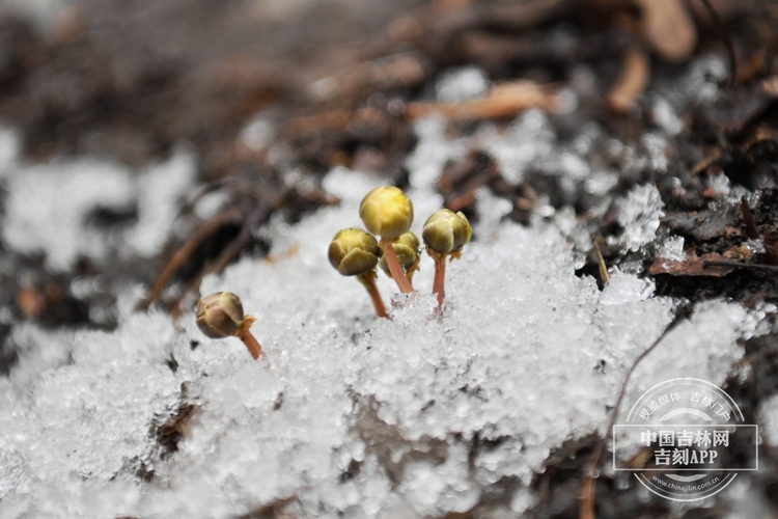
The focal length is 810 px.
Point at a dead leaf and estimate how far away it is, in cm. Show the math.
Position in the image: (690, 266)
Opposite edges: (648, 269), (731, 267)
Size in pixels = √((731 - 648)² + (269 - 267)²) = 83 px
True size ≈ 2.3 cm
Depth = focal length × true size / size in pixels = 810 × 2.3 / 83 = 22.4 cm
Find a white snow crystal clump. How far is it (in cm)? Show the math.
Position in the image: (640, 215)
Opposite edges: (631, 250), (647, 184)
Size in pixels = √((647 - 631)² + (250 - 184)²) = 68 px
True size ≈ 2.1 cm
Depth = focal length × true size / size in pixels = 810 × 2.1 / 68 = 25.0 cm
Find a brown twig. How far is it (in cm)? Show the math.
Position in the image: (188, 253)
Opposite edges: (138, 308), (231, 208)
Size in pixels = √((231 - 138)² + (308 - 208)²) = 137 px
True size ≈ 5.1 cm
Depth = focal length × true size / size in pixels = 810 × 5.1 / 137 = 30.2 cm
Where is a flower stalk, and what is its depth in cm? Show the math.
Position in the image: (389, 225)
Opposite edges: (381, 187), (403, 293)
Size in pixels = √((403 - 381)² + (293 - 187)²) = 108 px
True size ≈ 2.8 cm
Depth = focal length × true size / size in pixels = 810 × 2.8 / 108 = 21.0 cm
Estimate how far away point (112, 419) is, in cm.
23.2
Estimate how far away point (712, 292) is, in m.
0.23
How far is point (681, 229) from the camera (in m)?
0.24
